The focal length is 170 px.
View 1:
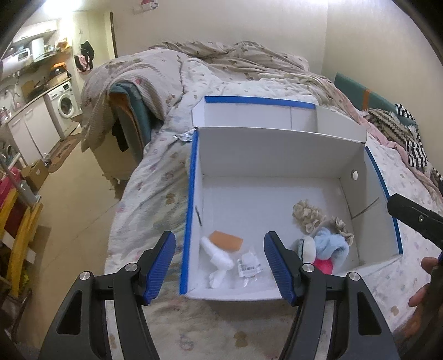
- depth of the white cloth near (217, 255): 0.240 m
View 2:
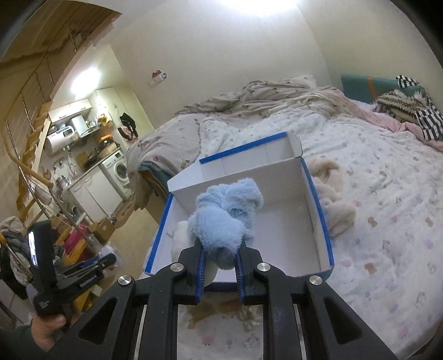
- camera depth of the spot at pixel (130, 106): 3.159 m
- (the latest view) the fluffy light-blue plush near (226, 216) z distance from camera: 0.116 m
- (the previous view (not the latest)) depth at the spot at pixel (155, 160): 0.413 m
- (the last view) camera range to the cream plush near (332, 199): 0.332 m
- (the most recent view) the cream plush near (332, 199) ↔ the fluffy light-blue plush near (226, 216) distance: 0.335 m
